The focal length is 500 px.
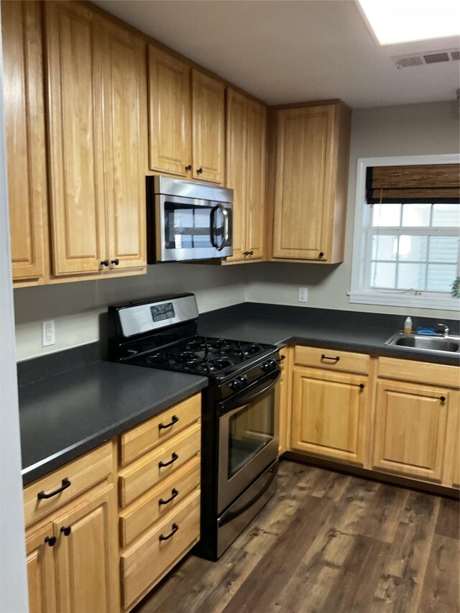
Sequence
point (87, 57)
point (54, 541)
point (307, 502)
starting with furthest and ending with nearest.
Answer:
1. point (307, 502)
2. point (87, 57)
3. point (54, 541)

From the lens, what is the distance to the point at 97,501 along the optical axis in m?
1.69

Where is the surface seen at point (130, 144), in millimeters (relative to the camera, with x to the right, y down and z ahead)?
(-422, -688, 2119)

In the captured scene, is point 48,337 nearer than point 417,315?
Yes

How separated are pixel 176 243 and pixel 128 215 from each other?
0.32 metres

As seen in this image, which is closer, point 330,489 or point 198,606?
point 198,606

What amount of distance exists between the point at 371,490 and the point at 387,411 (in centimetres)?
50

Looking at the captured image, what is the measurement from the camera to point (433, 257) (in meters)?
3.36

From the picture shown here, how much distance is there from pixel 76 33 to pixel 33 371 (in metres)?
1.33

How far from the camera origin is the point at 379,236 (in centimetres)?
350

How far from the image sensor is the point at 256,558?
7.79 feet

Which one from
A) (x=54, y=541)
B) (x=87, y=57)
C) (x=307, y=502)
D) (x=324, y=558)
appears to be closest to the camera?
(x=54, y=541)

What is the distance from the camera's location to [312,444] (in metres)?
3.24

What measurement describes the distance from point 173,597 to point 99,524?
0.67 m

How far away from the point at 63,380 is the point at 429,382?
198 centimetres

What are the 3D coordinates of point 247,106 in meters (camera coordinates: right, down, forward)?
(0.11, -1.22, 3.06)

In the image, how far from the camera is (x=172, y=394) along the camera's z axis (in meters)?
2.01

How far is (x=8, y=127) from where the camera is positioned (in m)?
1.59

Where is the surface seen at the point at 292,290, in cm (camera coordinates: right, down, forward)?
(47, -12, 379)

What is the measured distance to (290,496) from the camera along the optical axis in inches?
115

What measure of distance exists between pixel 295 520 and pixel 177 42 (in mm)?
2457

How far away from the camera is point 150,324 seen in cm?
268

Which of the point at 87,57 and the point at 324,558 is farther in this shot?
the point at 324,558
